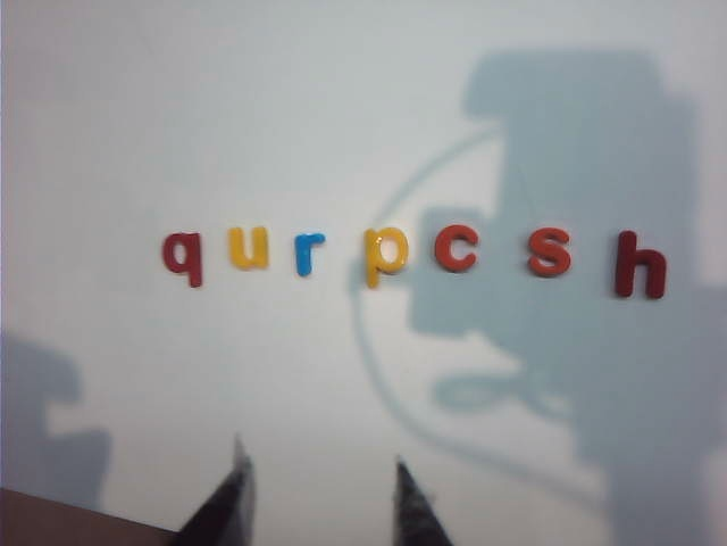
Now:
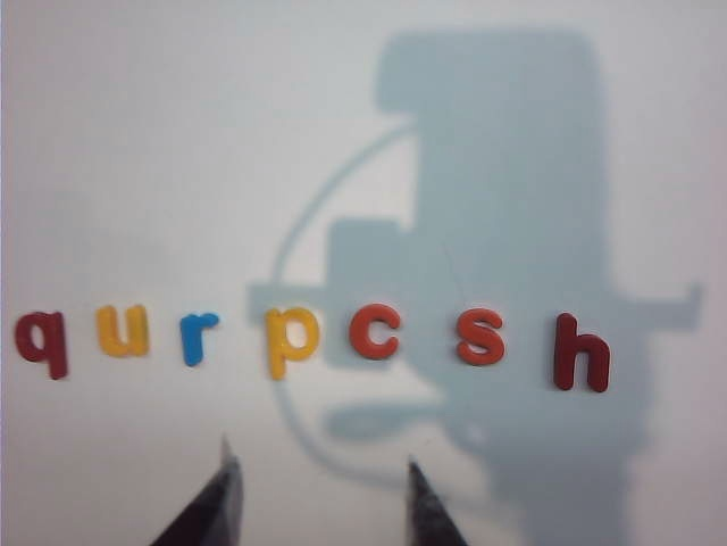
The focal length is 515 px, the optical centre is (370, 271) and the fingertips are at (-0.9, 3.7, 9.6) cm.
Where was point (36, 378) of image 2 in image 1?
[178, 287]
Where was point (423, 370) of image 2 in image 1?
[497, 281]
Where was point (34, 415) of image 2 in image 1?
[175, 318]
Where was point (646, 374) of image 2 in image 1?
[701, 284]
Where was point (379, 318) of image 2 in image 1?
[460, 237]
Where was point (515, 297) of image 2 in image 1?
[581, 217]
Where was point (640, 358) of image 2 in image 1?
[695, 270]
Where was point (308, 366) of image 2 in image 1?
[398, 278]
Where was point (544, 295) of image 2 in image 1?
[609, 215]
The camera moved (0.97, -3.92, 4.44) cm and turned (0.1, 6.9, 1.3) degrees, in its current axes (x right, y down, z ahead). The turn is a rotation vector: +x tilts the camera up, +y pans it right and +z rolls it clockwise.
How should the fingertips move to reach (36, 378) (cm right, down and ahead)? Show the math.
Match in image 1: (178, 287)
Lens distortion: small
Without the rotation = (178, 287) rotated by (-0.1, -6.9, -1.3) degrees = (104, 294)
Parallax in y = 294 − 378 = -84 px
Pixels from centre = 294 − 271 = 23 px
Depth = (focal length × move down − pixels from centre × move ahead) ÷ parallax = (515 × (-3.92) − 23 × 4.44) ÷ (-84) = (-2018.8 − 102.12) ÷ (-84) = -2120.92 ÷ (-84) = 25.2 cm
Right of the camera = (x − centre x) × depth ÷ focal length = (36 − 370) × 25.2 ÷ 515 = -16.3 cm
Down from the camera = (y − centre y) × depth ÷ focal length = (378 − 271) × 25.2 ÷ 515 = 5.2 cm
Offset = (right, down, depth) − fingertips = (-16.3, 5.2, 25.2) − (-0.9, 3.7, 9.6) = (-15.4, 1.5, 15.6) cm
Between the fingers? no
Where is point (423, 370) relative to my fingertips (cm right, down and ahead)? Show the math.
Match in image 1: (497, 281)
Lens distortion: small
Without the rotation = (497, 281) rotated by (-0.1, -6.9, -1.3) degrees = (433, 280)
Parallax in y = 280 − 370 = -90 px
Pixels from centre = 280 − 271 = 9 px
Depth = (focal length × move down − pixels from centre × move ahead) ÷ parallax = (515 × (-3.92) − 9 × 4.44) ÷ (-90) = (-2018.8 − 39.96) ÷ (-90) = -2058.76 ÷ (-90) = 22.9 cm
Right of the camera = (x − centre x) × depth ÷ focal length = (423 − 370) × 22.9 ÷ 515 = 2.4 cm
Down from the camera = (y − centre y) × depth ÷ focal length = (370 − 271) × 22.9 ÷ 515 = 4.4 cm
Offset = (right, down, depth) − fingertips = (2.4, 4.4, 22.9) − (-0.9, 3.7, 9.6) = (3.3, 0.7, 13.3) cm
Between the fingers? no
